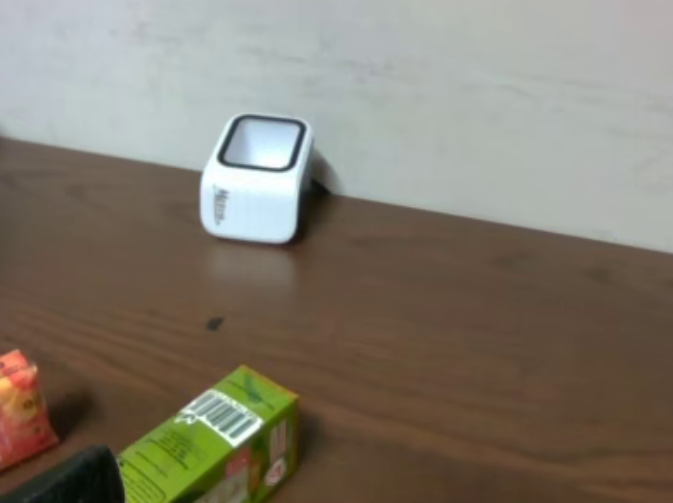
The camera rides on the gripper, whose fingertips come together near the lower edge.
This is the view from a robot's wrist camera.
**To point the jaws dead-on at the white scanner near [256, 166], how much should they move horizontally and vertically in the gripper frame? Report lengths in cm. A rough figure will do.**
12 centimeters left, 4 centimeters down

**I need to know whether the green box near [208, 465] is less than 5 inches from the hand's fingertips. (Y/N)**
N

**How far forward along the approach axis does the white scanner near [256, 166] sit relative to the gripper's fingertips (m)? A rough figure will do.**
0.41 meters

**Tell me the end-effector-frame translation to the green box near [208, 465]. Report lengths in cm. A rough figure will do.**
7 centimeters left, 9 centimeters down, 10 centimeters forward

